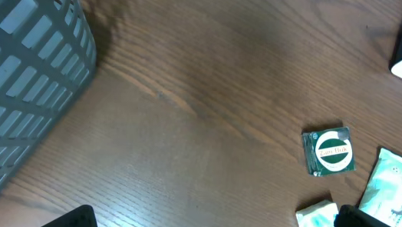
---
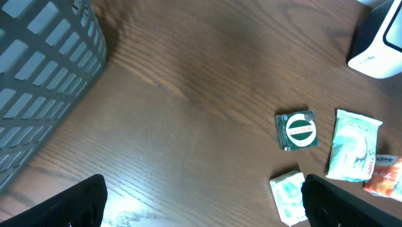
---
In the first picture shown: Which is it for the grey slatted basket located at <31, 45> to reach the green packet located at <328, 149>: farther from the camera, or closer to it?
Farther.
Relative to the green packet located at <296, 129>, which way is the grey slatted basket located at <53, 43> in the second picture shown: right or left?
Left.
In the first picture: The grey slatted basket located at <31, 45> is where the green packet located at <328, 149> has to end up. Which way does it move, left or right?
Left.
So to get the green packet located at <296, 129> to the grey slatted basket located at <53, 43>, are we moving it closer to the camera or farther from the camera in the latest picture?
Closer.
